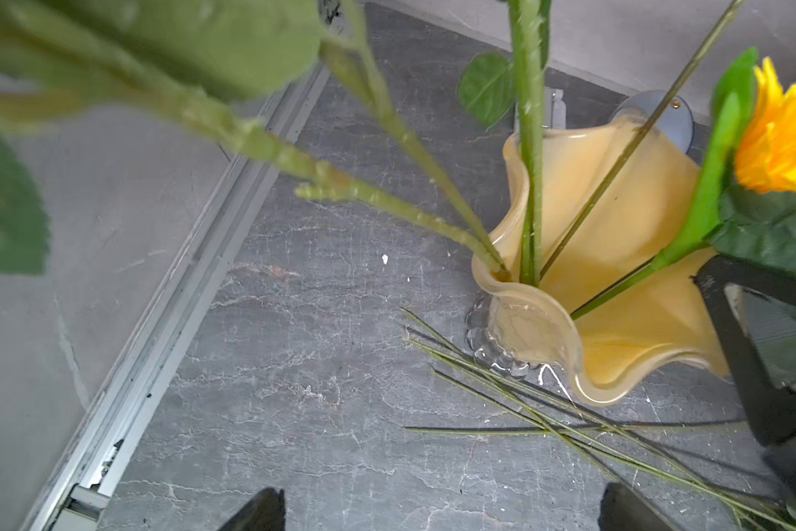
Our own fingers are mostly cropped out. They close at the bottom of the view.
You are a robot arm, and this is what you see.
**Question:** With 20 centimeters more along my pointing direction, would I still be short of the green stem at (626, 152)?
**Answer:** no

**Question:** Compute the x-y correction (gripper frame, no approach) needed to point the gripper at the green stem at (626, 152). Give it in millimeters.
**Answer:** 103 millimeters to the right; 63 millimeters up

